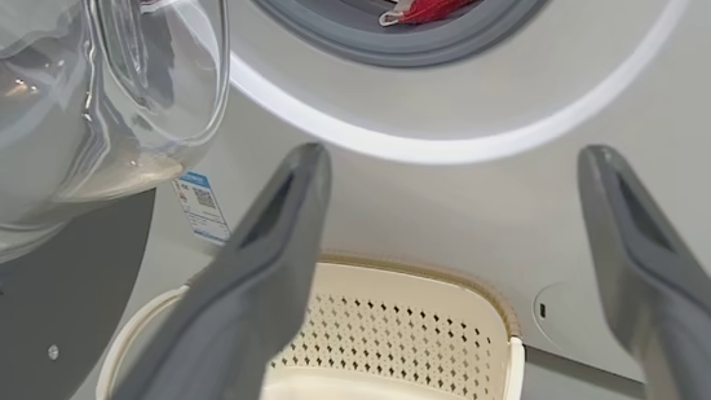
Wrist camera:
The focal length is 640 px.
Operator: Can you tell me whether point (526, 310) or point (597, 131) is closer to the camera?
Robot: point (597, 131)
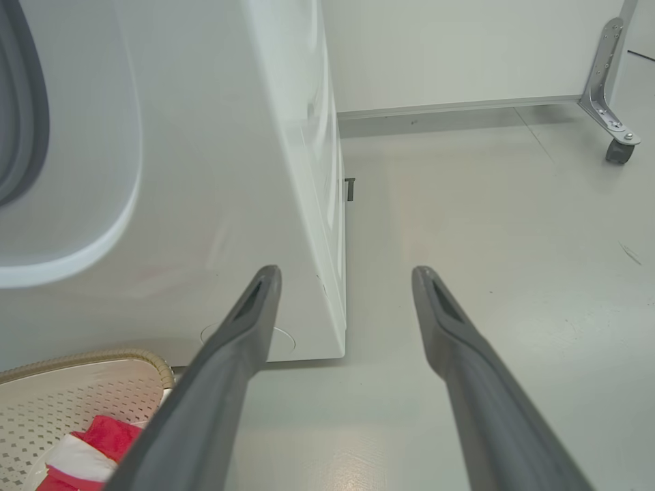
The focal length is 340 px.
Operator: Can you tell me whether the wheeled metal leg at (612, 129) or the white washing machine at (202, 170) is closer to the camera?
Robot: white washing machine
